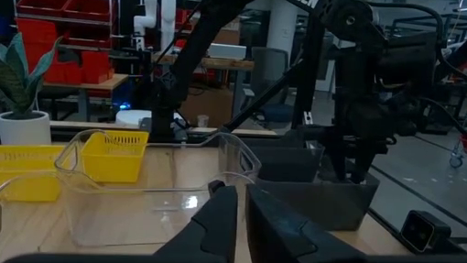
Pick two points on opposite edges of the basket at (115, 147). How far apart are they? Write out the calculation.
Physical size: about 10.6 cm
Edge pixels: (82, 156), (143, 156)
Size in the image = 143 - 82 = 61 px
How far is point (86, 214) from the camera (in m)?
0.460
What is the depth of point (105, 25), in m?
3.471
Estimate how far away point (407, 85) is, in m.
0.427
